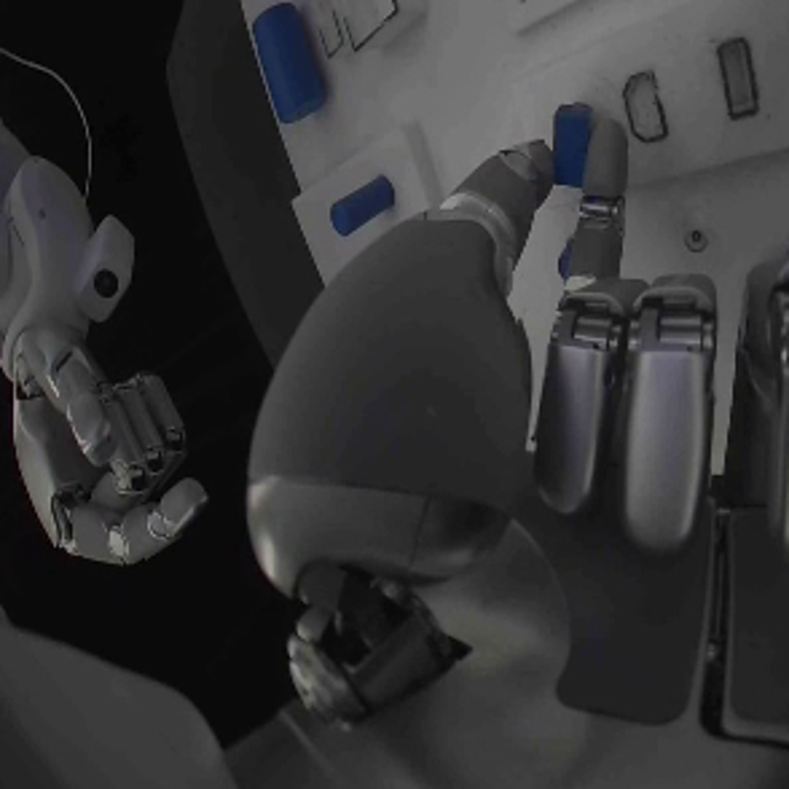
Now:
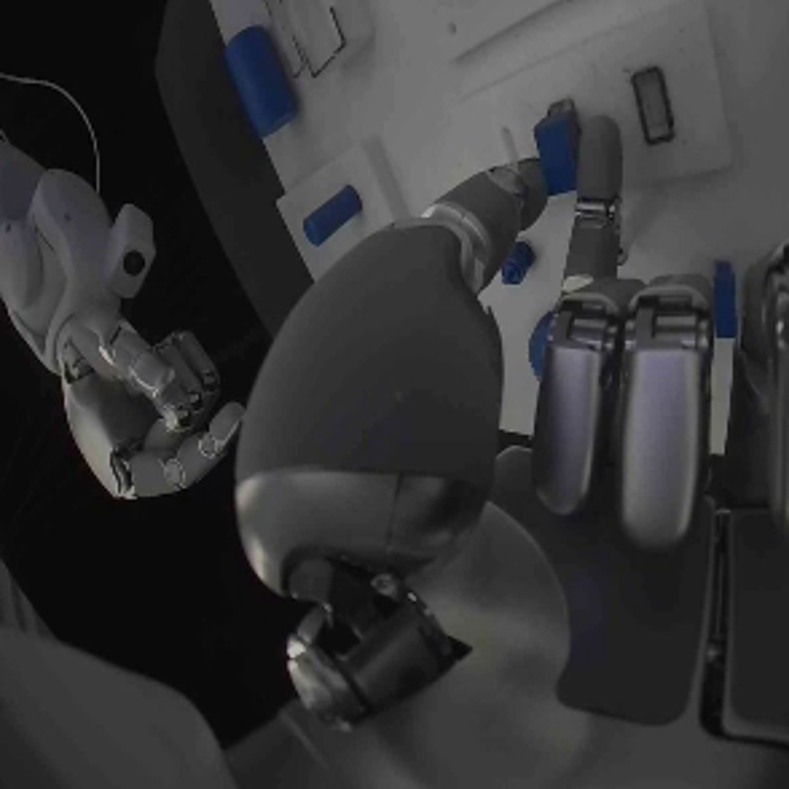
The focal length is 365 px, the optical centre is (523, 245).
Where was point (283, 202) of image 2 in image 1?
[298, 201]
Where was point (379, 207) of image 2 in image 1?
[414, 195]
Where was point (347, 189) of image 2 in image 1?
[379, 178]
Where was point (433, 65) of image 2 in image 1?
[493, 41]
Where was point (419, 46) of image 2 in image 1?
[479, 20]
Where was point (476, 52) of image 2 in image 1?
[544, 25]
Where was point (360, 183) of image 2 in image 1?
[395, 171]
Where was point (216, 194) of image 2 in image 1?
[223, 199]
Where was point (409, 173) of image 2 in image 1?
[452, 162]
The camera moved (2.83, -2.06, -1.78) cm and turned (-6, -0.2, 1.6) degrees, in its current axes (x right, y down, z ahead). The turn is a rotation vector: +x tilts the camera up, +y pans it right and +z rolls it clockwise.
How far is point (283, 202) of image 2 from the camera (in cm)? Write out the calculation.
In image 1: (298, 201)
Lens distortion: too large to triangulate
Depth: about 26.7 cm
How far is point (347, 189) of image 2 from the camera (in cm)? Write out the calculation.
In image 1: (379, 178)
Lens distortion: too large to triangulate
Depth: about 21.1 cm
